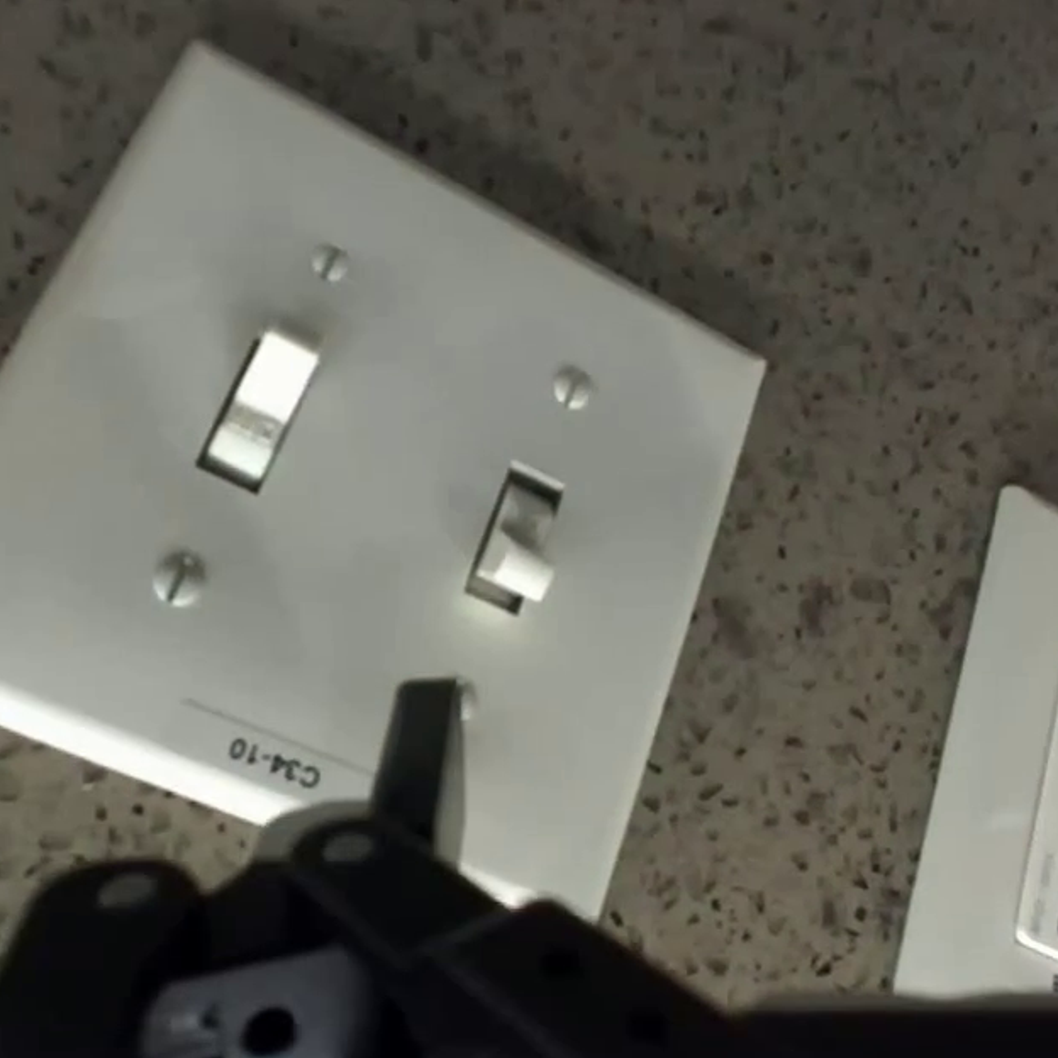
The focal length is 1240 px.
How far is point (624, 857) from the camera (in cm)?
20.6
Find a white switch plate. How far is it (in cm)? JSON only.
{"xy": [221, 694], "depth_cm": 18.1}
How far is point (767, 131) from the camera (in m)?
0.256
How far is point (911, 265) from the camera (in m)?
0.263
